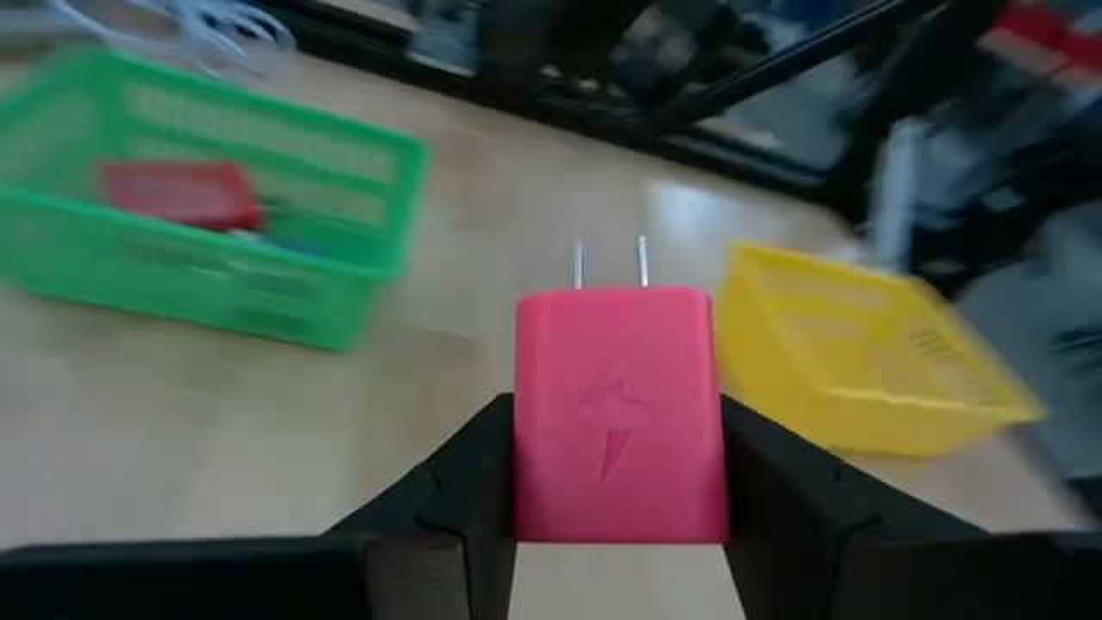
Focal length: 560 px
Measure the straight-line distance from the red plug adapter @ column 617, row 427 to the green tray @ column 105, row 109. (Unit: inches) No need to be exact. 11 inches
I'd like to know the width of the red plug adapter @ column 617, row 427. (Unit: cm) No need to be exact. 3 centimetres
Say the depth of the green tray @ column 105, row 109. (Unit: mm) 246 millimetres
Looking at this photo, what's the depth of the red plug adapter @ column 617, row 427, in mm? 83 millimetres
